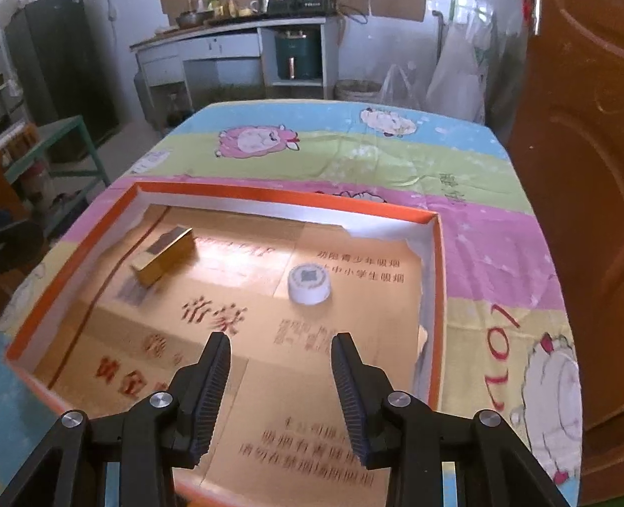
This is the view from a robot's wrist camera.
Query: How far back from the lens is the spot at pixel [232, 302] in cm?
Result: 21.1 centimeters.
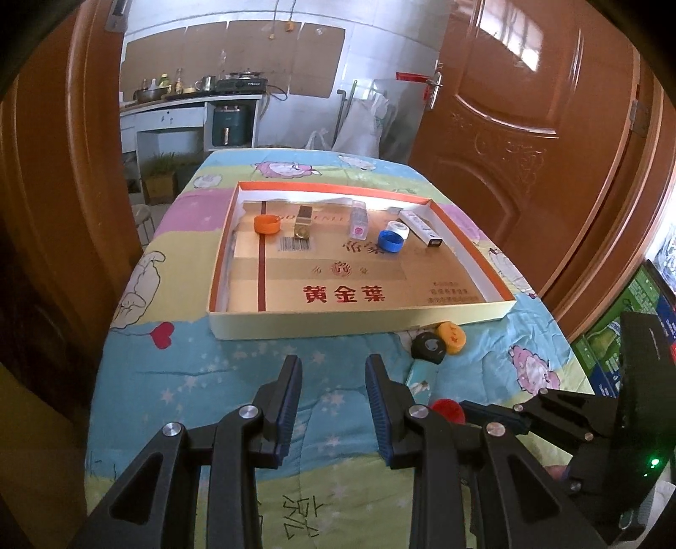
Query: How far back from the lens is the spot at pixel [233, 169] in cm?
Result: 42.2 centimeters.
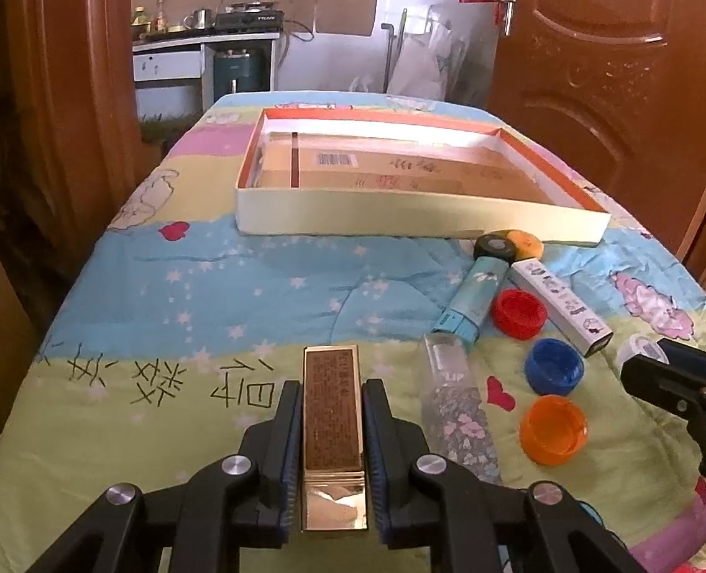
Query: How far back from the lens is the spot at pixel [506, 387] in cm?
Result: 16.7 centimeters.
